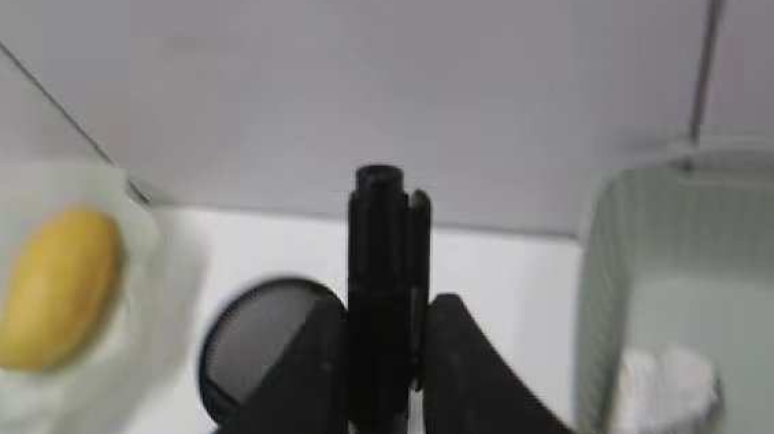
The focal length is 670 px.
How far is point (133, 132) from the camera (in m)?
0.469
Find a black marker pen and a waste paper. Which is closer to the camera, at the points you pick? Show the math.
Black marker pen: at (380, 316), depth ~ 10.6 cm
Waste paper: at (665, 407), depth ~ 35.6 cm
Depths: 10.6 < 35.6
Closer to the camera: black marker pen
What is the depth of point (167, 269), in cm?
51.4
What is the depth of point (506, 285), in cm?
43.0
